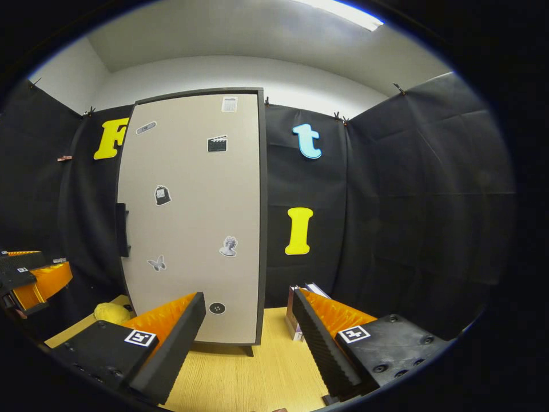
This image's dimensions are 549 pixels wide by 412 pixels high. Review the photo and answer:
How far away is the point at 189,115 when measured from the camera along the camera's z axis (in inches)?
13.72

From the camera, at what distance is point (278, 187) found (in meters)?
0.98

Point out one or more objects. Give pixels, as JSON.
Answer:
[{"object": "table", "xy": [231, 377]}]

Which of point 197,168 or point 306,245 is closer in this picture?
point 197,168

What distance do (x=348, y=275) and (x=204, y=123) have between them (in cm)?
110.8

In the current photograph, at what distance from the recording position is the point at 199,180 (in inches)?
13.84

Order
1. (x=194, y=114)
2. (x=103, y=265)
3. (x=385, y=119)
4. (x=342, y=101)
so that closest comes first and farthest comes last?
(x=194, y=114) < (x=103, y=265) < (x=385, y=119) < (x=342, y=101)

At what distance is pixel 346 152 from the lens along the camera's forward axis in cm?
111.9

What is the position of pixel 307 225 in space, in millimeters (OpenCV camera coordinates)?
(188, 121, 1017)

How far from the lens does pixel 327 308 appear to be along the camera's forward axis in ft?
0.35

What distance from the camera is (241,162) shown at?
1.209ft

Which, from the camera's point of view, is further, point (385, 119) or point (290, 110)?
point (290, 110)

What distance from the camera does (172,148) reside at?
34.0cm

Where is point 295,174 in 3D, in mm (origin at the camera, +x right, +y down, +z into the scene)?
(120, -197, 1012)

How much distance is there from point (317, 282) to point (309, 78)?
5.655 feet

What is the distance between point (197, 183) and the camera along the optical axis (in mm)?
350

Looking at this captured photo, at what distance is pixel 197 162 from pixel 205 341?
53.3 centimetres

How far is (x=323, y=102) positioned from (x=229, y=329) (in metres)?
1.56
